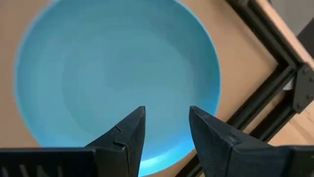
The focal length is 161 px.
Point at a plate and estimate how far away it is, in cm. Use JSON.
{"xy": [112, 73], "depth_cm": 23.0}
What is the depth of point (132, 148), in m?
0.066
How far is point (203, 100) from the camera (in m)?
0.246
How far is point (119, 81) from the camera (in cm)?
23.4
